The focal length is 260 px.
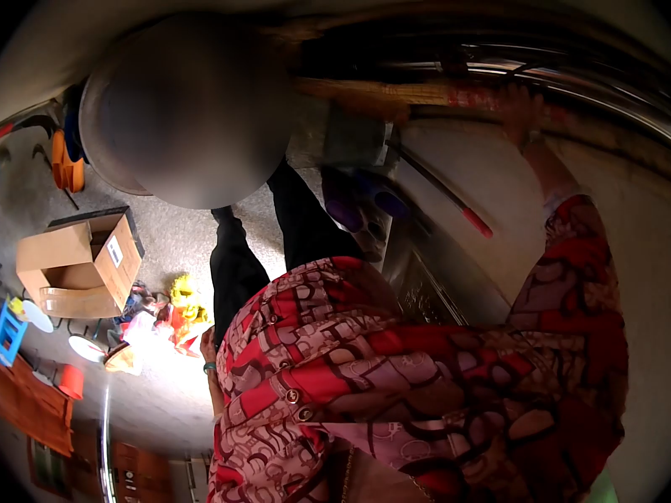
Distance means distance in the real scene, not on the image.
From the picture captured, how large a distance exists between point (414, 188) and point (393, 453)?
1.056 meters

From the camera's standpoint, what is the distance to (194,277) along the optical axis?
1.184 m

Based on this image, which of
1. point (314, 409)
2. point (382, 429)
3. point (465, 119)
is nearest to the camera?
point (382, 429)

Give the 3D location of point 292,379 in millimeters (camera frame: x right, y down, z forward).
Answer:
(-34, 99, 182)

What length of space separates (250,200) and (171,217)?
1.247ft

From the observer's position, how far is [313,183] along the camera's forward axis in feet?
3.543

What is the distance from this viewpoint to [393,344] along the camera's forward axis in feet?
0.624

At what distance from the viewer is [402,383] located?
156 mm

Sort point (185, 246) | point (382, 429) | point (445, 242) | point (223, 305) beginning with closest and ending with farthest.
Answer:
point (382, 429)
point (223, 305)
point (445, 242)
point (185, 246)

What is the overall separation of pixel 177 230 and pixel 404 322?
43.50 inches

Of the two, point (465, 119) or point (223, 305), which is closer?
point (223, 305)

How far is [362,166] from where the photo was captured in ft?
3.465

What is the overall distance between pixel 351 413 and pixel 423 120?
91.6 centimetres

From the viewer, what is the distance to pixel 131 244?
0.853 m

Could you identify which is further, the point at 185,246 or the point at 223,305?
the point at 185,246

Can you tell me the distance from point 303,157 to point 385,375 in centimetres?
95.9

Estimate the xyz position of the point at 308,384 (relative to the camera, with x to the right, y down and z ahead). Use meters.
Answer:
(-0.021, 0.101, 0.178)

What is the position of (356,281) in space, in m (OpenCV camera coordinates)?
(0.032, 0.046, 0.388)

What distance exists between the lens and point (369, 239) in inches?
46.79

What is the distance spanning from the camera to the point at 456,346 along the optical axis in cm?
16.7

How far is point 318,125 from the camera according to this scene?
0.909 meters

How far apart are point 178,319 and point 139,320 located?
234 mm
